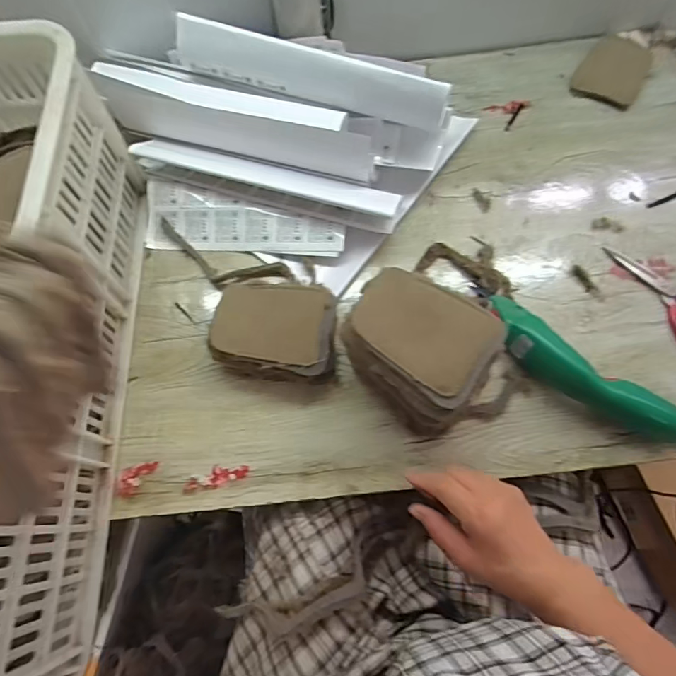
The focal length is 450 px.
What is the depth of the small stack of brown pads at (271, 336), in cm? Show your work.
Endpoints: (208, 328), (336, 328)
Real size: about 13.9 cm
Size in the image = 336 - 208 = 128 px
Distance from the camera = focal length * real size / size in the image = 450 * 13.9 / 128 = 48.9 cm
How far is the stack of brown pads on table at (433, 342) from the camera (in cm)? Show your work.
Endpoints: (351, 306), (481, 389)
Real size: about 15.1 cm
Size in the image = sqrt((481 - 351)^2 + (389 - 306)^2) = 154 px
Distance from the camera = focal length * real size / size in the image = 450 * 15.1 / 154 = 44.1 cm
